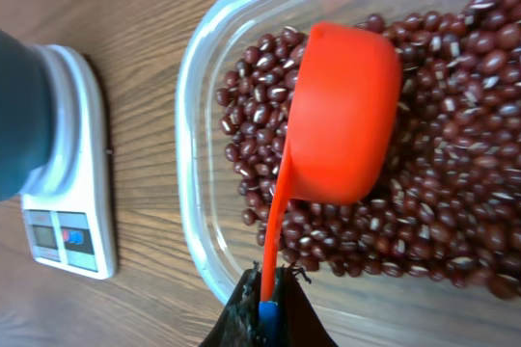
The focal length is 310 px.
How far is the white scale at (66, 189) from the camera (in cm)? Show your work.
Physical size ≈ 21.2 cm
Opposite edges: (57, 46), (71, 271)
Apparent size = sqrt((71 - 57)^2 + (271 - 46)^2) = 225 px
Distance from the camera = focal length * physical size / apparent size = 310 * 21.2 / 225 = 29.2 cm
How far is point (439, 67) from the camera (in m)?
0.108
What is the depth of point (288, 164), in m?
0.091
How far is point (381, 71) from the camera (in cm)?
9.0
